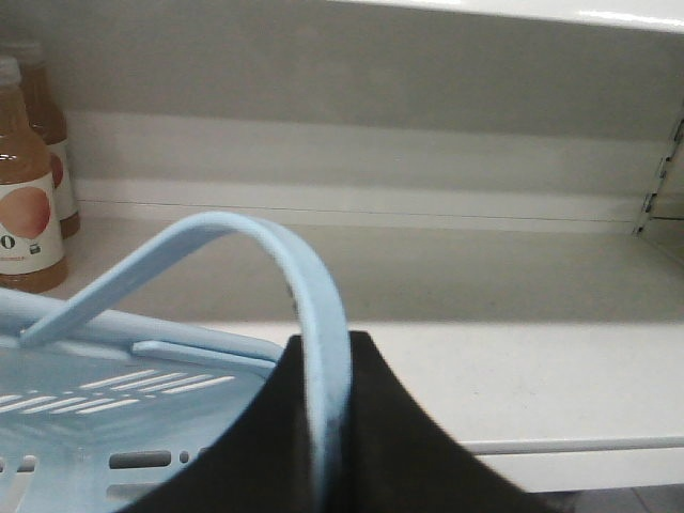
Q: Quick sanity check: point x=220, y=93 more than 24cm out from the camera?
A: yep
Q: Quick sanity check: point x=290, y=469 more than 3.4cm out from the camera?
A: yep
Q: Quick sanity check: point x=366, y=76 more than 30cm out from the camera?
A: yep
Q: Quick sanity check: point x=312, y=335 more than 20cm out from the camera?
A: nope
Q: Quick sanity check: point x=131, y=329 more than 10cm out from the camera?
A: yep
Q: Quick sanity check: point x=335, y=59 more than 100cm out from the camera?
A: nope
